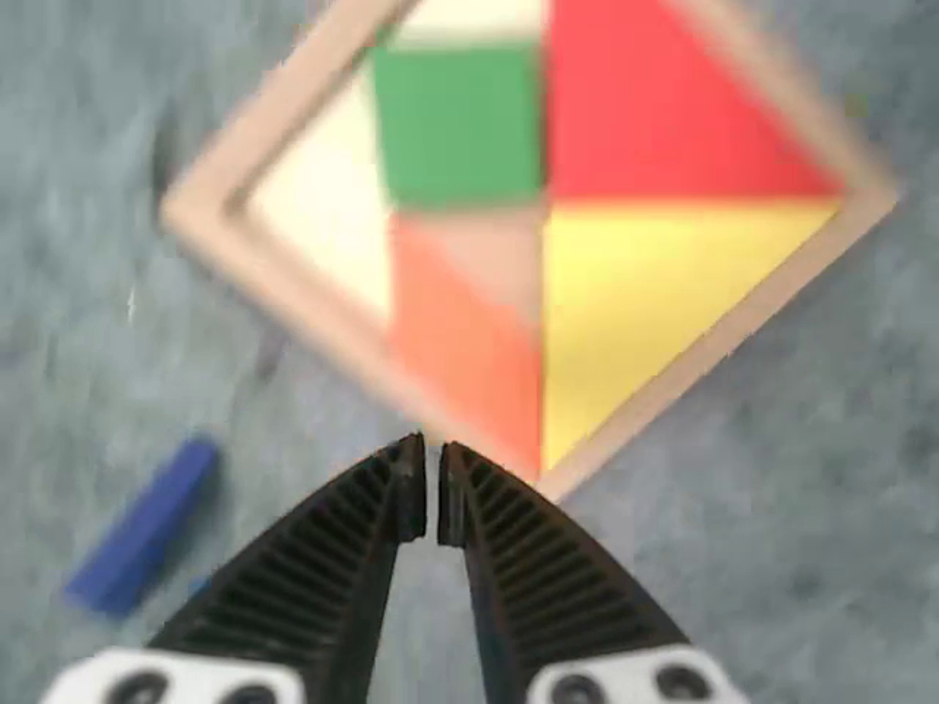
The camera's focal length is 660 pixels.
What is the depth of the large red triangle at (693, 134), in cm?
13.9
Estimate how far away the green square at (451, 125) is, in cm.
14.3
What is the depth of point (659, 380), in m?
0.167
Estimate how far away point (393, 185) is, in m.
0.147
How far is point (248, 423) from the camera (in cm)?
17.3
